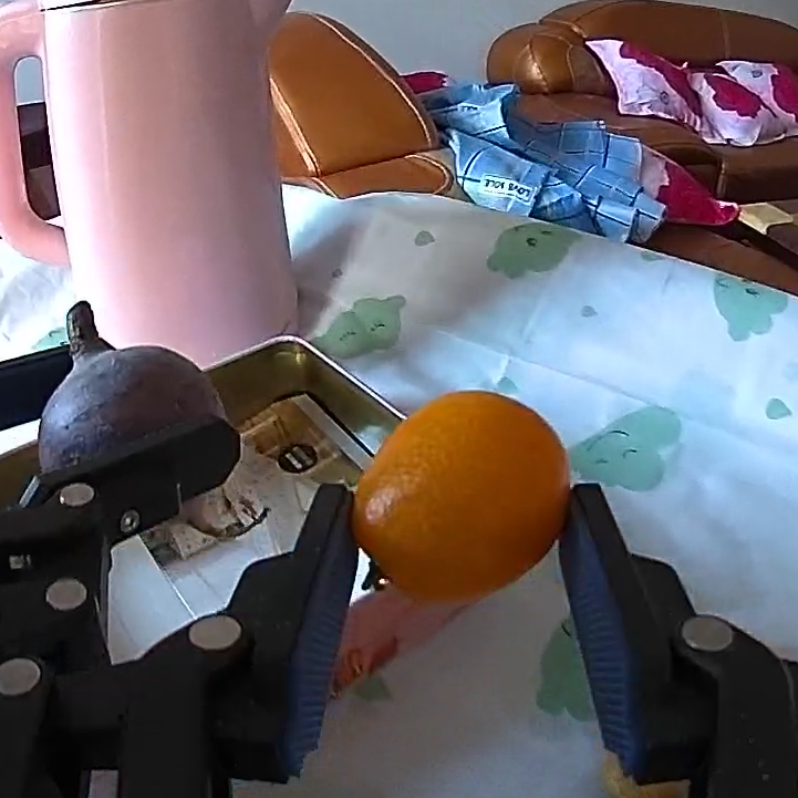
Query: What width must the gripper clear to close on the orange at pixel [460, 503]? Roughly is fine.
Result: About 4 cm
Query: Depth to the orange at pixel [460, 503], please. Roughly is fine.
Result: About 10 cm
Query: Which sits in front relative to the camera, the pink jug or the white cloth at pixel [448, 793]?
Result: The white cloth
